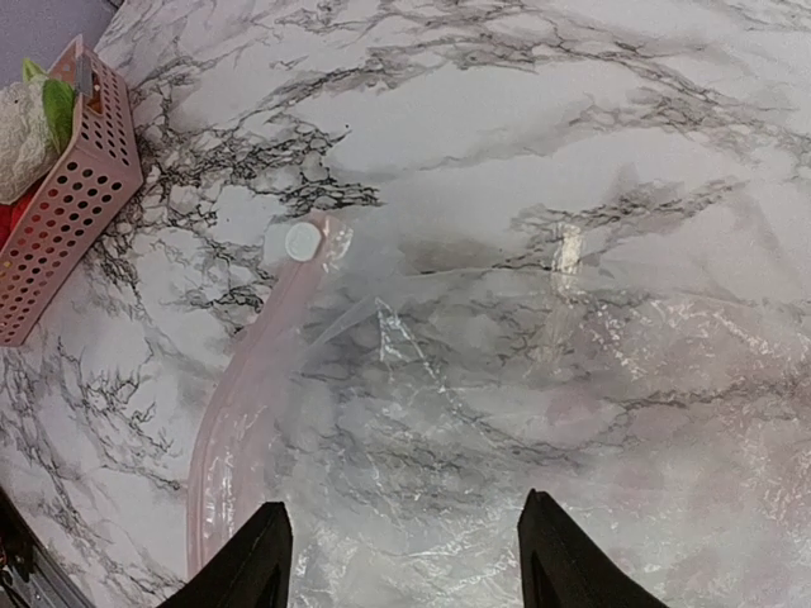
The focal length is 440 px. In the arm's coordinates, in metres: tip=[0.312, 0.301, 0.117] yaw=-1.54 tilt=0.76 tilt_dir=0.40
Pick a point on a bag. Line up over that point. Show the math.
Bag: at (507, 405)
Spot straight below the gripper: (476, 461)
Error right in the picture ≈ 0.015 m
Error up in the picture ≈ 0.027 m
Picture right, in the arm's axes = (cos(yaw), sin(yaw)) = (cos(-1.54), sin(-1.54)) = (0.031, -1.000)
Picture up, in the arm's axes = (-sin(yaw), cos(yaw)) = (1.000, 0.031)
Move = error right × picture right + error up × picture up = 0.015 × (0.031, -1.000) + 0.027 × (1.000, 0.031) = (0.027, -0.014) m
New position = tip + move = (0.312, 0.301) + (0.027, -0.014) = (0.339, 0.287) m
Distance to move = √(0.027² + (-0.014)²) = 0.030 m
Already lined up (within 0.02 m)? 0.030 ≥ 0.02, so no
